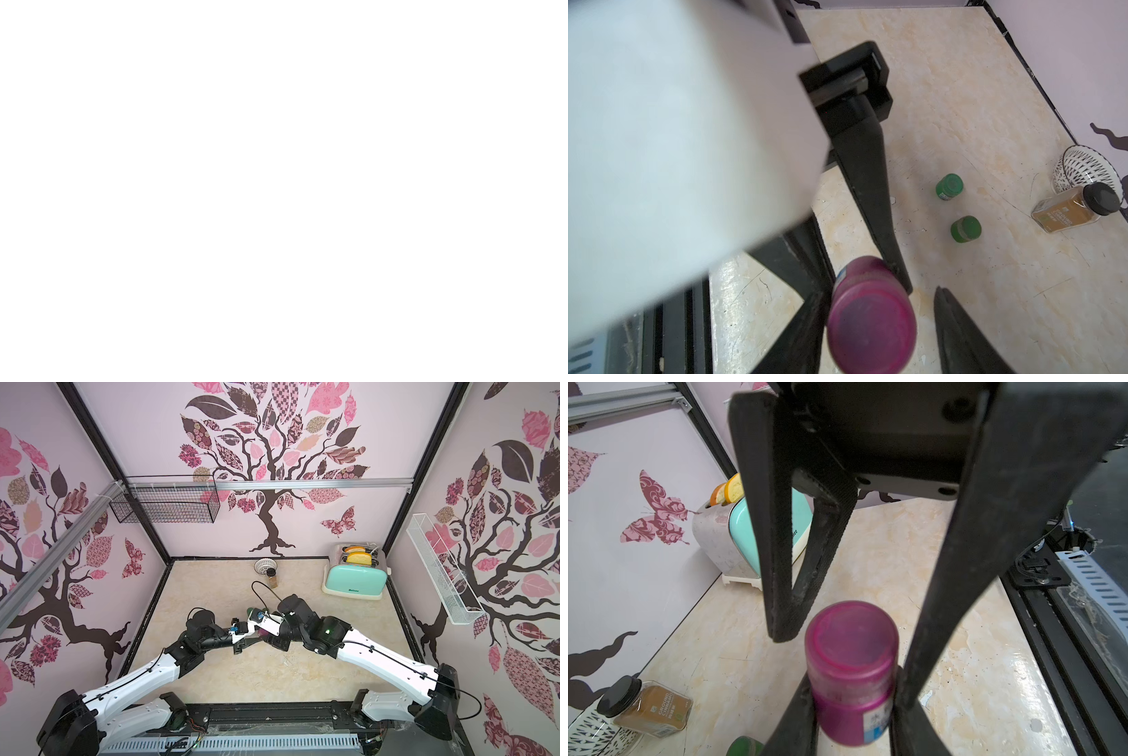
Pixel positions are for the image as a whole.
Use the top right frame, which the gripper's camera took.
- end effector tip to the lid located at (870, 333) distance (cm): 1.4
